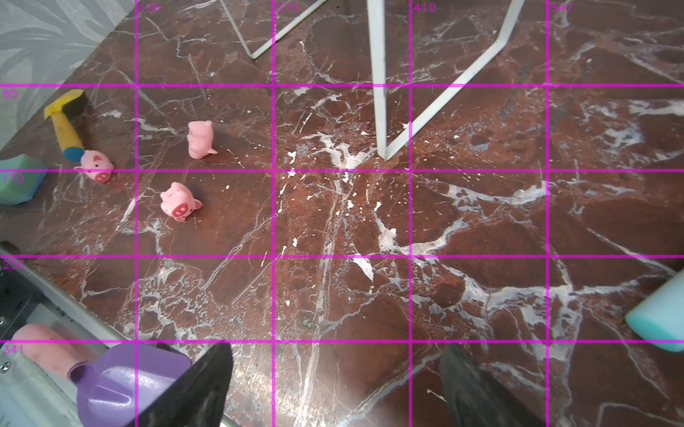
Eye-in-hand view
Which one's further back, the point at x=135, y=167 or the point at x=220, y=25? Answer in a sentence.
Of the point at x=135, y=167 and the point at x=220, y=25, the one farther from the camera is the point at x=220, y=25.
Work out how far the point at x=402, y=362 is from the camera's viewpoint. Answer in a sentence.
The point at x=402, y=362 lies at roughly 19.0 centimeters from the camera.
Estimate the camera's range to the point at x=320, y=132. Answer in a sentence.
Along the camera's viewing axis, the point at x=320, y=132 is 29.8 centimeters out.
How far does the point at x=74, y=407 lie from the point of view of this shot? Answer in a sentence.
The point at x=74, y=407 is at a depth of 22.9 centimeters.
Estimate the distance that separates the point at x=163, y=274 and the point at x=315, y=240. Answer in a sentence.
In the real scene, the point at x=163, y=274 and the point at x=315, y=240 are separated by 17.6 centimeters, point to point.
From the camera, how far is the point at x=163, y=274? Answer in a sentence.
In this image, the depth of the point at x=163, y=274 is roughly 26.8 centimeters.
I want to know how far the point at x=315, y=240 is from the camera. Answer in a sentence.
The point at x=315, y=240 is at a depth of 24.5 centimeters.
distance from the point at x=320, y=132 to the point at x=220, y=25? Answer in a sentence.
distance from the point at x=320, y=132 to the point at x=220, y=25 is roughly 34.2 centimeters
